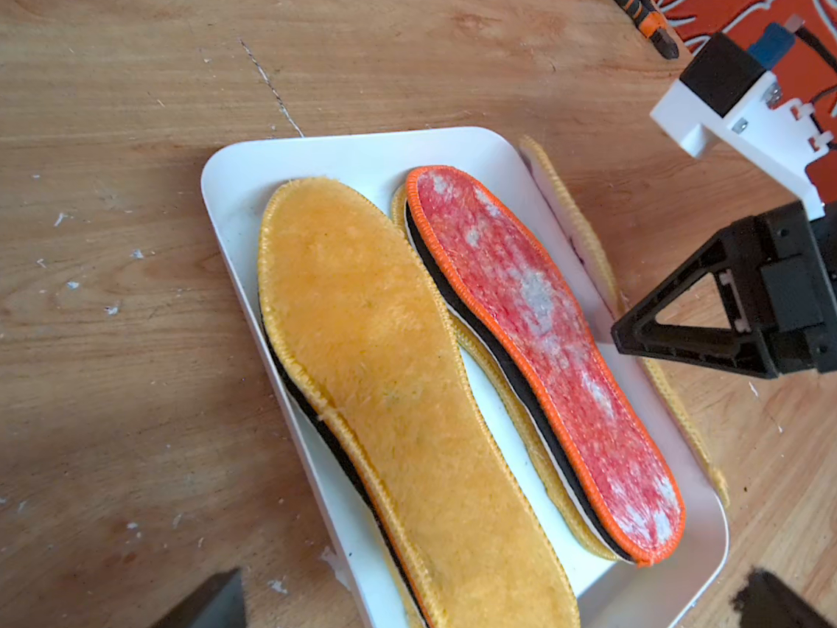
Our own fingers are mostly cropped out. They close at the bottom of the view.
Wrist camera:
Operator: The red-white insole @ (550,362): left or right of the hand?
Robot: Right.
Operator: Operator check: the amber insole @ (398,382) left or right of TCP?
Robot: Left.
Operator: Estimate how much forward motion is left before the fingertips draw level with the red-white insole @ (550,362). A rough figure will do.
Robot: 7 inches.
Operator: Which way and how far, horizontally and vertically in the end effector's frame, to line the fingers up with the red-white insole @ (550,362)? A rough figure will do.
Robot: 1 inch right, 2 inches down.
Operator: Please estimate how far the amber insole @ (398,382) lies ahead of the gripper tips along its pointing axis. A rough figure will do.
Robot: 5 inches.
